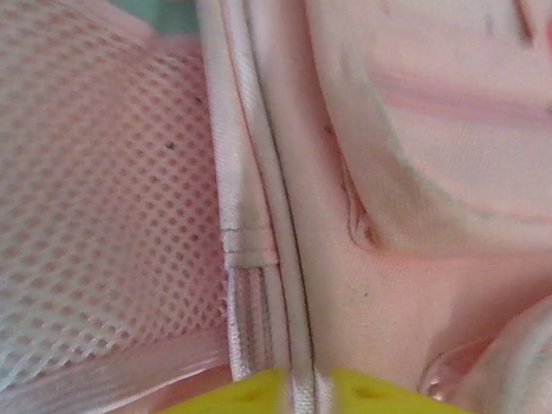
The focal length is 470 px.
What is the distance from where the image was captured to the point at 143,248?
9.9cm

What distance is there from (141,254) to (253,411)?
0.138ft

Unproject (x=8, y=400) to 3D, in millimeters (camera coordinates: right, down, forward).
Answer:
(-46, 33, 81)

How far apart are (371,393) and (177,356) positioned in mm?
42

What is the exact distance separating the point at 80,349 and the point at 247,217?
4.1 centimetres

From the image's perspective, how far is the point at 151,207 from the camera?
0.101 m

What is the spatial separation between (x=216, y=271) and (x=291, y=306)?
0.063ft

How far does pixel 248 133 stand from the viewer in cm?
10.2

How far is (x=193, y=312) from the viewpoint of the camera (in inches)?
4.00

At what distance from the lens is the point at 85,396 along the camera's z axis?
0.283 feet

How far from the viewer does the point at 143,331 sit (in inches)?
3.73

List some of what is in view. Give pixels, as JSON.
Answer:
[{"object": "mesh pocket", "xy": [62, 198]}]

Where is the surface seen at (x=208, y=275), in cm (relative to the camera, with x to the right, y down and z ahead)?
(-1.5, 1.5, 10.4)

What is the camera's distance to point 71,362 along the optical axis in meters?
0.087

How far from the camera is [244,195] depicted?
9.9 centimetres
